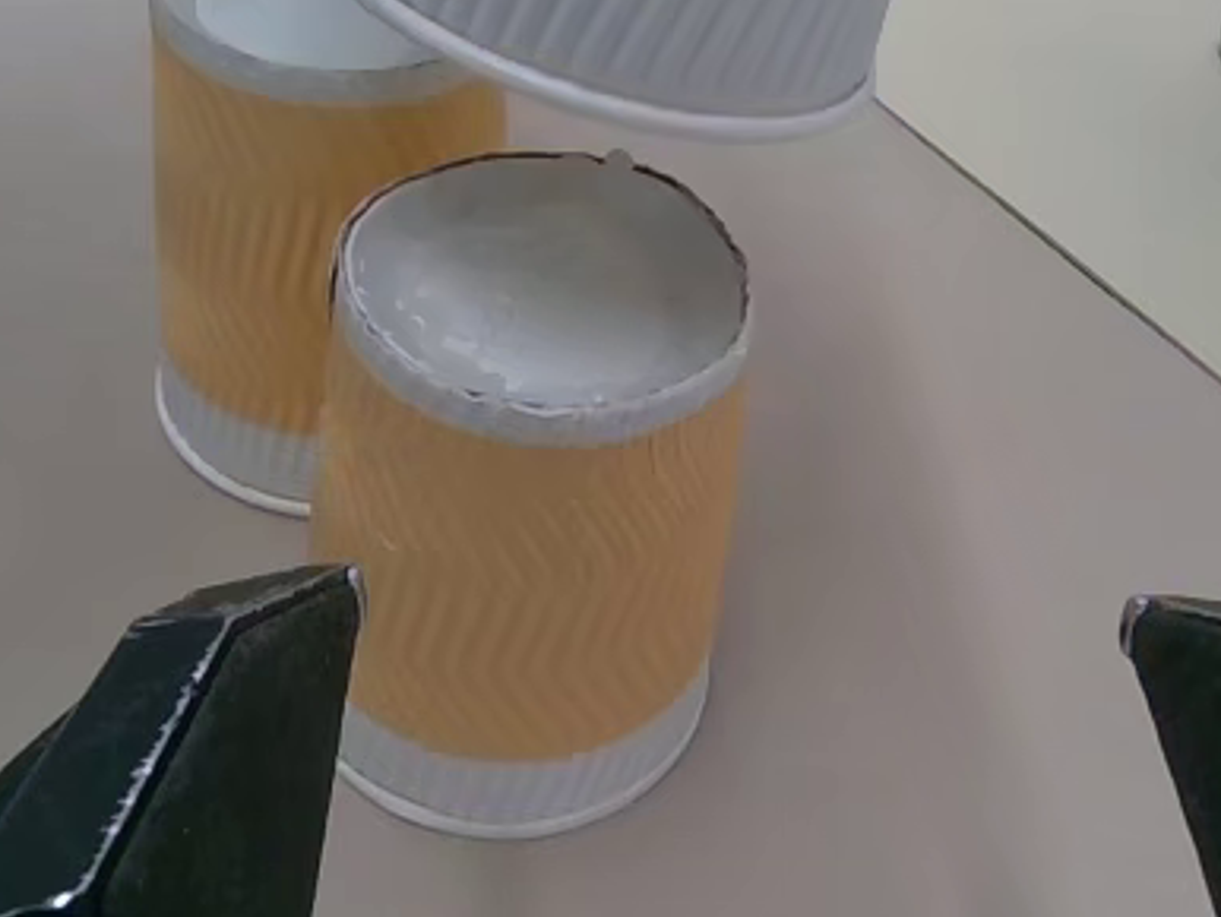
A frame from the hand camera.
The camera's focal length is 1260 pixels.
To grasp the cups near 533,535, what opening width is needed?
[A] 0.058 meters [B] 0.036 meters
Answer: A
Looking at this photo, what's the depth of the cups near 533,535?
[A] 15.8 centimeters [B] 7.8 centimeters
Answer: A
